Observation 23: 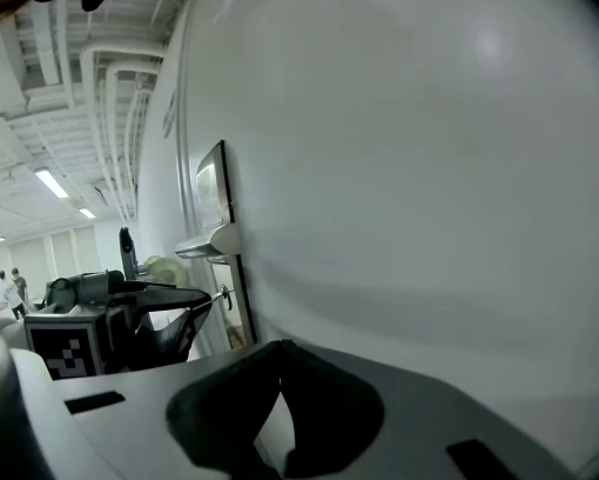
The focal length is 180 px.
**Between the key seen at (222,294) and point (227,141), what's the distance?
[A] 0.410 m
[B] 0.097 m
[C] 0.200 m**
[C]

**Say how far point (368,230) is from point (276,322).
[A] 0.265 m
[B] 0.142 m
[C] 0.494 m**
[B]

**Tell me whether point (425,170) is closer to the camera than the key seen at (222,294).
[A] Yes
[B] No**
[A]

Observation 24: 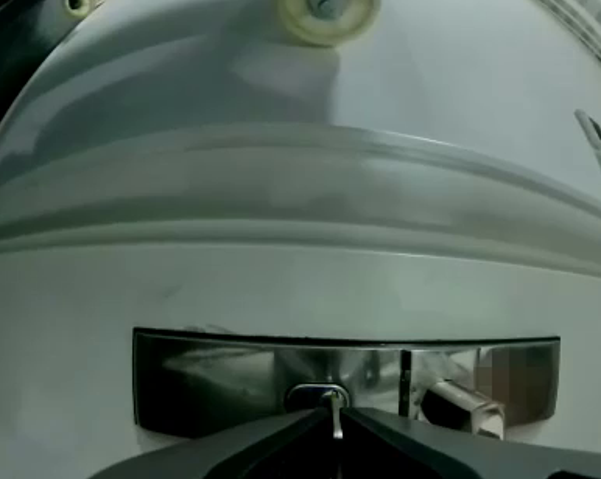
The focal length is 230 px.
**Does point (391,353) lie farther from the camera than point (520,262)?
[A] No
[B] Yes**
[A]

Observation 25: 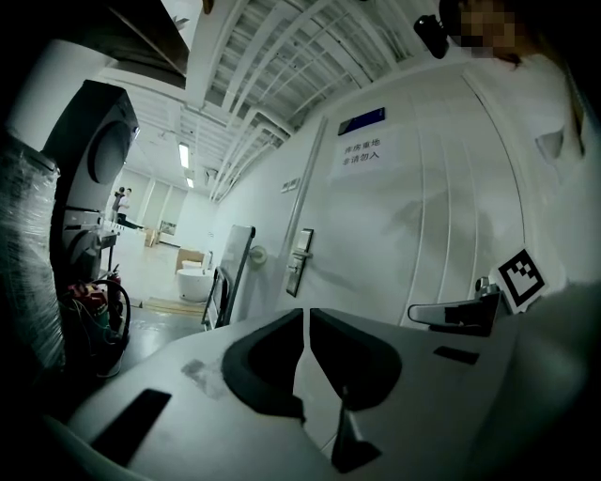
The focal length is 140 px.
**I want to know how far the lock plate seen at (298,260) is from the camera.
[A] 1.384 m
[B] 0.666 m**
[B]

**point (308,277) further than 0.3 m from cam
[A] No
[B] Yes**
[B]

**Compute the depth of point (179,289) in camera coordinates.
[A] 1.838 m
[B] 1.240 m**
[A]

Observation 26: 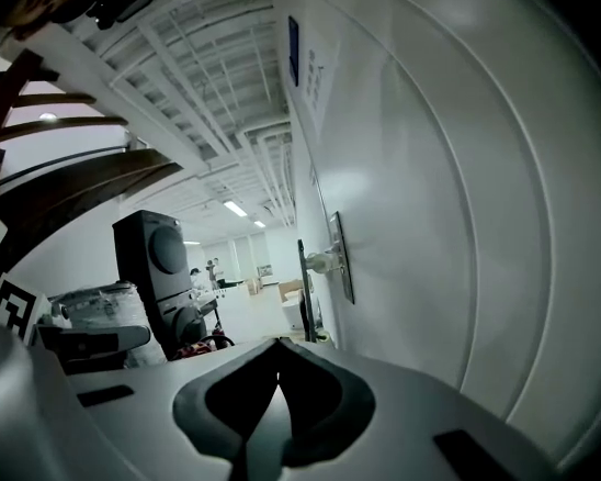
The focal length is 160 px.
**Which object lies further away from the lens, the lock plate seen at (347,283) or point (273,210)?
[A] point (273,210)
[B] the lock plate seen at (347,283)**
[A]

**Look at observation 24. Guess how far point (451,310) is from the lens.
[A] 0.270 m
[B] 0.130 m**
[B]

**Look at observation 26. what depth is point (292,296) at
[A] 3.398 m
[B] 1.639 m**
[A]

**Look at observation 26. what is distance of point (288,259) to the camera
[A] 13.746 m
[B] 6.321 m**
[B]

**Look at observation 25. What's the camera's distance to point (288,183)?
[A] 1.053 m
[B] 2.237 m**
[A]

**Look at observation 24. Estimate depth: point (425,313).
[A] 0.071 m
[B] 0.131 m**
[B]

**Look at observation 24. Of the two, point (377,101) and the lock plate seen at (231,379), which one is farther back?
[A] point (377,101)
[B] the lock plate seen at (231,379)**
[A]

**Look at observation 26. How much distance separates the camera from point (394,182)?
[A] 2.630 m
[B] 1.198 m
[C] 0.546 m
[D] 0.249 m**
[D]

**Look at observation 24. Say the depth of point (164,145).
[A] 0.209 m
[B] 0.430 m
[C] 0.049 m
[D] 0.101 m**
[A]

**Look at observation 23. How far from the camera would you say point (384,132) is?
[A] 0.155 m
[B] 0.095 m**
[B]

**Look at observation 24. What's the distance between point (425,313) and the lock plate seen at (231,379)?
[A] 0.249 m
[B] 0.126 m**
[B]

